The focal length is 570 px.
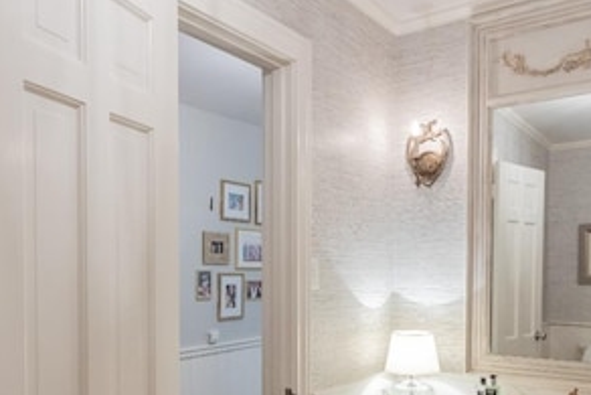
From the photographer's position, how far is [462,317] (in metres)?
2.48

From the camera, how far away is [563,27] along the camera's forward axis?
97.4 inches

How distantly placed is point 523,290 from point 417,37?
1244mm

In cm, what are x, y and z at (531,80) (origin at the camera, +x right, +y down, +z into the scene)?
(97, -46, 251)

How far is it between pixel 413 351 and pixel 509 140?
1.00 m

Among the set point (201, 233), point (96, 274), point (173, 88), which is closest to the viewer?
point (96, 274)

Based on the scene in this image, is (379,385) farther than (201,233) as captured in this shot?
No

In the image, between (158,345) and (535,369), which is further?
(535,369)

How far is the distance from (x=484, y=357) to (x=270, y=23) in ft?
5.26

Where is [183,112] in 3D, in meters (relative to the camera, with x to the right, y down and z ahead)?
(-0.80, -0.57, 4.13)

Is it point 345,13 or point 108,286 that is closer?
point 108,286

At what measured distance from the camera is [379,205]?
261 centimetres

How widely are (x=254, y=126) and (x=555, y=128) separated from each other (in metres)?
2.73

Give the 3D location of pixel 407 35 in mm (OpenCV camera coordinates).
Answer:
(515, -725, 2813)

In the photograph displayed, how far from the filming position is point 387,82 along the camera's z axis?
2.78 metres

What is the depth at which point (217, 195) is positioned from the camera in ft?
14.2

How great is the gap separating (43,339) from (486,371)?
6.39 ft

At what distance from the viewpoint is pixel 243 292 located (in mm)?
4451

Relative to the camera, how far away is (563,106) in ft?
8.02

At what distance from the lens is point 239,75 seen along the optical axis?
3.49 m

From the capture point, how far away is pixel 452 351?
8.14 feet

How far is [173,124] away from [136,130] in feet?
0.49

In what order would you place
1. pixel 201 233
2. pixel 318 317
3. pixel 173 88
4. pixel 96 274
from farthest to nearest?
pixel 201 233 → pixel 318 317 → pixel 173 88 → pixel 96 274
